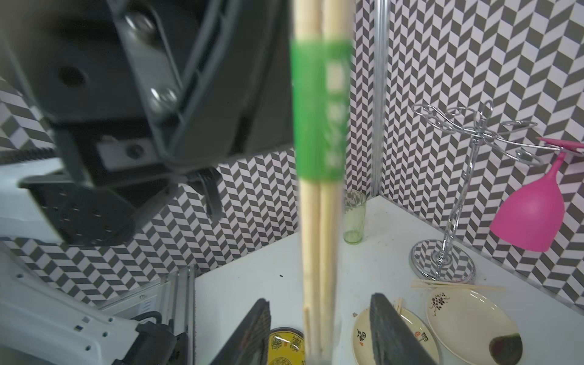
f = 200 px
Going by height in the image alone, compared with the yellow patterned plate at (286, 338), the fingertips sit higher.
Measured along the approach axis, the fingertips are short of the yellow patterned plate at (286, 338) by 7 inches.
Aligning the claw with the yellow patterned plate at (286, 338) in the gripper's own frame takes 2 inches to the left and 14 inches down.
